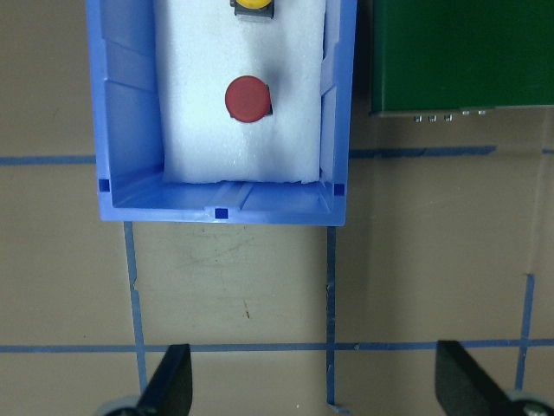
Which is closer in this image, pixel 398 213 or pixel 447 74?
pixel 447 74

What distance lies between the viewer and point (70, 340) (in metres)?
0.501

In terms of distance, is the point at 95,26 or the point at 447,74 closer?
the point at 95,26

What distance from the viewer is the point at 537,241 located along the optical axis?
0.468 m

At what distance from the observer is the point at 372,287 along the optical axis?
48.1 centimetres

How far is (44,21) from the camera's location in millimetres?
425

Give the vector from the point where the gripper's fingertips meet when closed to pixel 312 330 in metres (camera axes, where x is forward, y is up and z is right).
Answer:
(0.333, -0.091, 0.028)

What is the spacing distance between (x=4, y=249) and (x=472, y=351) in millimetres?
582

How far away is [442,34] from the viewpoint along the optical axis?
1.167ft

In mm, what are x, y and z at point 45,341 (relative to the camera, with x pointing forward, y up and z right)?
(502, -166, -293)

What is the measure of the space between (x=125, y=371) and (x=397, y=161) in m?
0.422

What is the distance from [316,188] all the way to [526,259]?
272 millimetres

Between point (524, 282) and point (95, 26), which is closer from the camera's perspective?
point (95, 26)

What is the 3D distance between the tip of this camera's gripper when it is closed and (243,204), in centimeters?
19.5

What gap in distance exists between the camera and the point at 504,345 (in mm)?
495

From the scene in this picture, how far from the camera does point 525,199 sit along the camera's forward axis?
458 mm

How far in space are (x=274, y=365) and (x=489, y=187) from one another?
0.332m

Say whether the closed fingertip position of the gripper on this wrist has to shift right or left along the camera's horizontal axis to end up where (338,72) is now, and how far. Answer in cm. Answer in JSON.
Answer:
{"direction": "right", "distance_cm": 3.3}

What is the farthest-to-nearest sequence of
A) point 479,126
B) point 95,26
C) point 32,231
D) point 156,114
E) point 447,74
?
1. point 32,231
2. point 479,126
3. point 156,114
4. point 447,74
5. point 95,26

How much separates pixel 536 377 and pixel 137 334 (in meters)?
0.504

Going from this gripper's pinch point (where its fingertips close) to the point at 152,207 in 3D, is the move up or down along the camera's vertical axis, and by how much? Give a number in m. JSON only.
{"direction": "up", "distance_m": 0.059}

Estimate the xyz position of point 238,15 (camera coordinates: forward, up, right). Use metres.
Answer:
(0.392, 0.190, -0.040)

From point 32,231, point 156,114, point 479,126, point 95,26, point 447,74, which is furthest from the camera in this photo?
point 32,231

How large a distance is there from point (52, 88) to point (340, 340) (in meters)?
0.441

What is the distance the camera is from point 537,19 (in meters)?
0.352

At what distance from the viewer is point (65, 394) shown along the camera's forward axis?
1.695ft

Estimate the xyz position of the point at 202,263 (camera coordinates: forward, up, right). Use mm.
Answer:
(479, -65, -92)
